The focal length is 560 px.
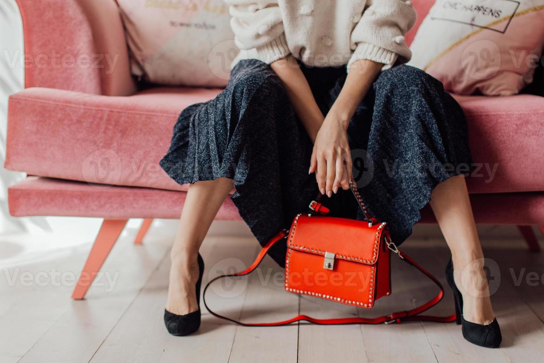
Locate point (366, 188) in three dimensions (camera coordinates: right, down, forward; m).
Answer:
(0.19, 0.01, 1.14)

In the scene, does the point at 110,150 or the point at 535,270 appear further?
the point at 535,270

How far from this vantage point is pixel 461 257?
107 cm

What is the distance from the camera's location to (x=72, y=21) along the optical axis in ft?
4.43

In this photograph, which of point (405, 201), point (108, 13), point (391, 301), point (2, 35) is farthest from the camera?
point (2, 35)

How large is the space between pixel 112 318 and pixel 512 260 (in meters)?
1.10

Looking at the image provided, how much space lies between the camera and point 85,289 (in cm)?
129

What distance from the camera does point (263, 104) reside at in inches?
42.4

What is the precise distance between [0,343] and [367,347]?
2.28 feet

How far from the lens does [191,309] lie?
1.10m

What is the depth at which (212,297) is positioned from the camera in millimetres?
1293

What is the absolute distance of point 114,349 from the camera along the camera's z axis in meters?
1.03

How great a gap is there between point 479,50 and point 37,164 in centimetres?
115

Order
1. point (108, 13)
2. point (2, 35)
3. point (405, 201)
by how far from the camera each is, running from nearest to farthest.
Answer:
point (405, 201), point (108, 13), point (2, 35)

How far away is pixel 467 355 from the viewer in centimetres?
101

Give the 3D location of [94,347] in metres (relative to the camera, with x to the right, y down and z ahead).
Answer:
(-0.33, 0.31, 1.04)

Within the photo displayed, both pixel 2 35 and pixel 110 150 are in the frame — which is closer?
pixel 110 150

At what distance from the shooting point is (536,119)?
3.77ft

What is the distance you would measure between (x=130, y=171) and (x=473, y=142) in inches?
28.7

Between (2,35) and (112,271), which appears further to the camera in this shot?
(2,35)

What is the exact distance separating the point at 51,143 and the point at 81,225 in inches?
29.9

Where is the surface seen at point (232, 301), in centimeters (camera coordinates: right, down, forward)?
(-9, 27, 128)

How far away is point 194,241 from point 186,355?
228mm
